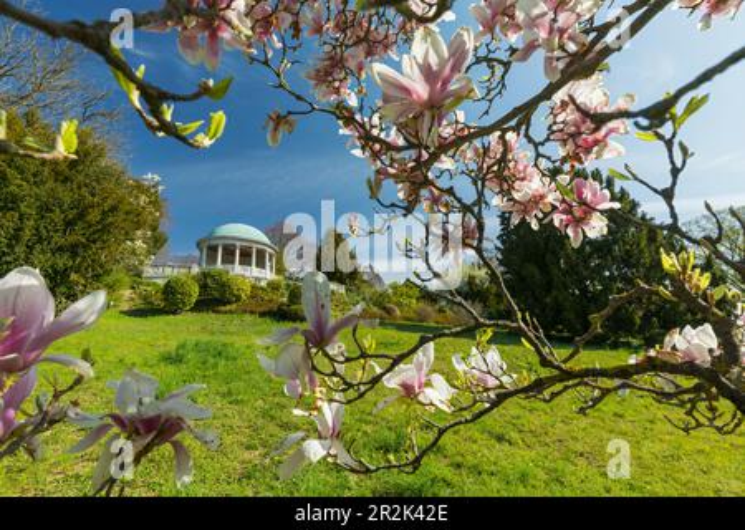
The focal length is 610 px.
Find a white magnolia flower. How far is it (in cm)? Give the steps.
Pixel: (318, 443)
Endpoints: (280, 476), (343, 418)
Apparent size = √((343 - 280)² + (476 - 418)²) = 86 px
Real size ≈ 9.7 cm
Depth = focal length × real size / apparent size = 610 × 9.7 / 86 = 68.8 cm
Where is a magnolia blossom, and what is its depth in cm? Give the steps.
Pixel: (144, 424)
Endpoints: (70, 449), (211, 416)
Apparent size = √((211 - 70)² + (449 - 416)²) = 145 px
Real size ≈ 15.3 cm
Depth = focal length × real size / apparent size = 610 × 15.3 / 145 = 64.4 cm
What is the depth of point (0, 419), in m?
0.63
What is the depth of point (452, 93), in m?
0.65
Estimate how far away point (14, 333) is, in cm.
61.6
